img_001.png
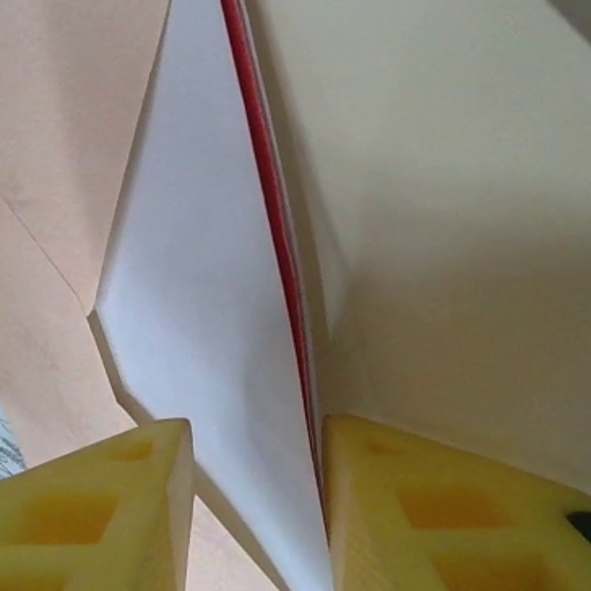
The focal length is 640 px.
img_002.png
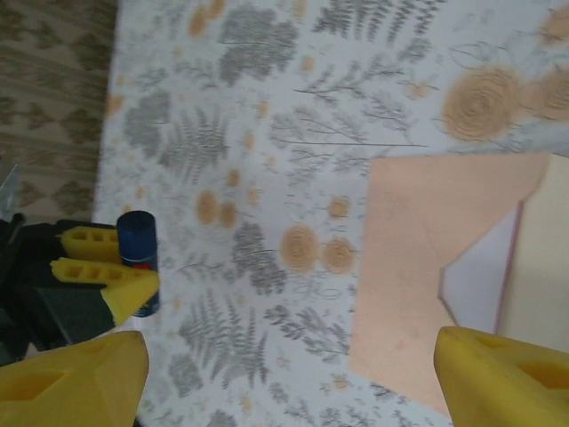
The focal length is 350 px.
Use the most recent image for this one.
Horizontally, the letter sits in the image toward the right.
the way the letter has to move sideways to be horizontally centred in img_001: right.
